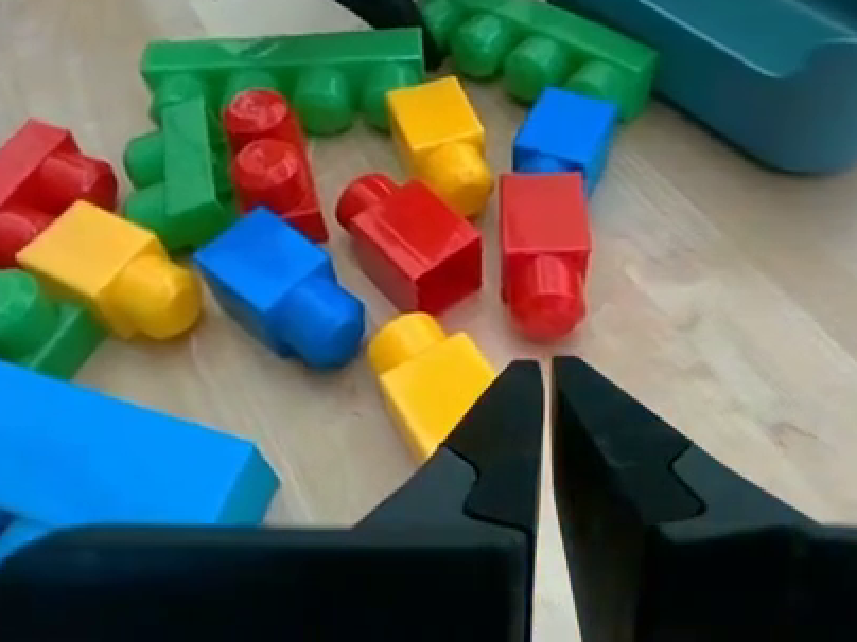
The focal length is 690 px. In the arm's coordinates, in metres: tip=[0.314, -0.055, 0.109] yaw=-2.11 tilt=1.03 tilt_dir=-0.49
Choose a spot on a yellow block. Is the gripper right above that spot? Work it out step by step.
Yellow block: at (94, 257)
Going straight down, the gripper lands at: (542, 578)
Error right in the image ~ -0.151 m
Error up in the image ~ 0.096 m
Image right, in the arm's axes = (cos(yaw), sin(yaw)) = (cos(-2.11), sin(-2.11)) = (-0.513, -0.858)
Image up, in the arm's axes = (-sin(yaw), cos(yaw)) = (0.858, -0.513)
Move = error right * image right + error up * image up = -0.151 * (-0.513, -0.858) + 0.096 * (0.858, -0.513) = (0.160, 0.080) m
Goal = tip + move = (0.314, -0.055) + (0.160, 0.080) = (0.474, 0.025) m
Distance to move = sqrt(0.160**2 + 0.080**2) = 0.179 m
Lined up (within 0.02 m)? 0.179 >= 0.02, so no
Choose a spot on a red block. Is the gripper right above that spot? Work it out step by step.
Red block: at (418, 246)
Going straight down, the gripper lands at: (542, 578)
Error right in the image ~ -0.038 m
Error up in the image ~ 0.100 m
Image right, in the arm's axes = (cos(yaw), sin(yaw)) = (cos(-2.11), sin(-2.11)) = (-0.513, -0.858)
Image up, in the arm's axes = (-sin(yaw), cos(yaw)) = (0.858, -0.513)
Move = error right * image right + error up * image up = -0.038 * (-0.513, -0.858) + 0.100 * (0.858, -0.513) = (0.105, -0.019) m
Goal = tip + move = (0.314, -0.055) + (0.105, -0.019) = (0.419, -0.074) m
Distance to move = sqrt(0.105**2 + (-0.019)**2) = 0.107 m
Lined up (within 0.02 m)? 0.107 >= 0.02, so no
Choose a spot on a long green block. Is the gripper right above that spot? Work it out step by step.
Long green block: at (518, 39)
Going straight down, the gripper lands at: (542, 578)
Error right in the image ~ 0.001 m
Error up in the image ~ 0.227 m
Image right, in the arm's axes = (cos(yaw), sin(yaw)) = (cos(-2.11), sin(-2.11)) = (-0.513, -0.858)
Image up, in the arm's axes = (-sin(yaw), cos(yaw)) = (0.858, -0.513)
Move = error right * image right + error up * image up = 0.001 * (-0.513, -0.858) + 0.227 * (0.858, -0.513) = (0.194, -0.117) m
Goal = tip + move = (0.314, -0.055) + (0.194, -0.117) = (0.508, -0.172) m
Distance to move = sqrt(0.194**2 + (-0.117)**2) = 0.227 m
Lined up (within 0.02 m)? 0.227 >= 0.02, so no
